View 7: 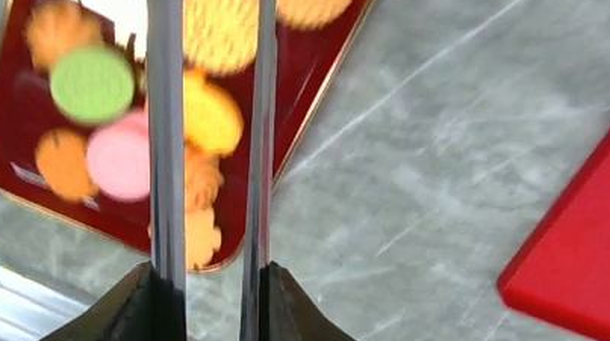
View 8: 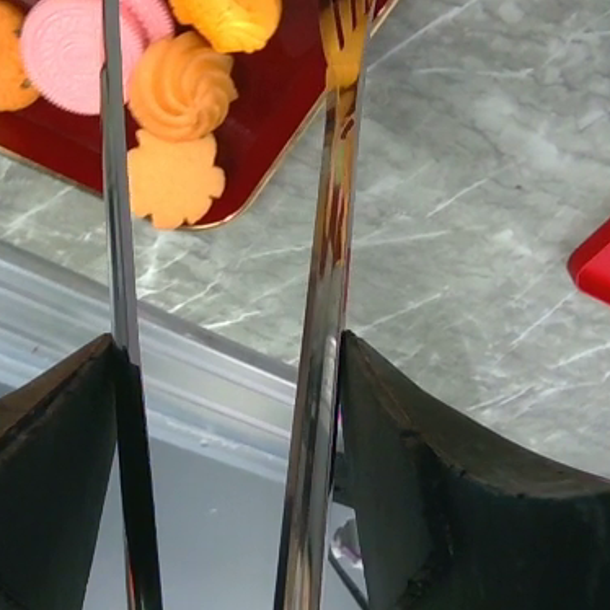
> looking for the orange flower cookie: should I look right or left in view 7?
Left
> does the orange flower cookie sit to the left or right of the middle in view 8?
Left
